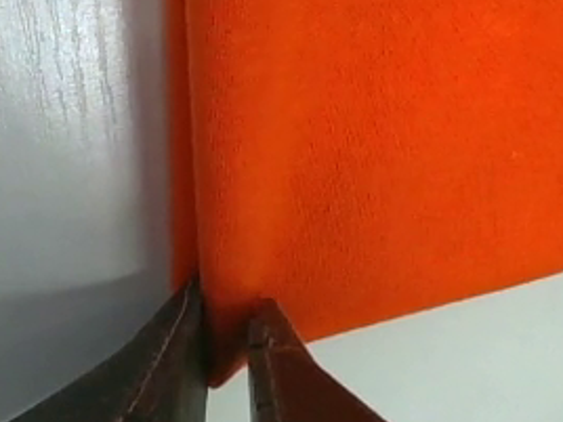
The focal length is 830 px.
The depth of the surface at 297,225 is 6 in.
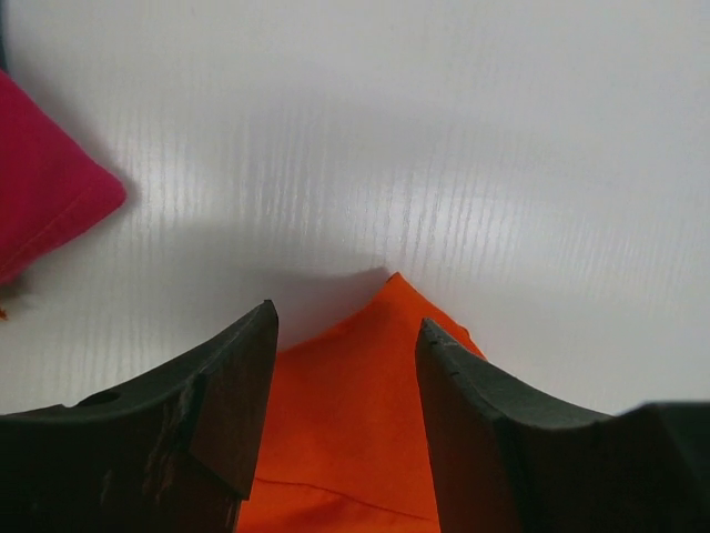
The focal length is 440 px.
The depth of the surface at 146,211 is 6 in.
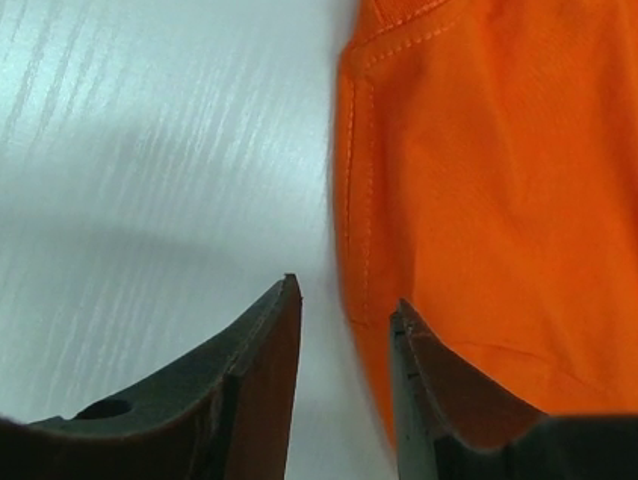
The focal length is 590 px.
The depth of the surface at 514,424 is 3 in.
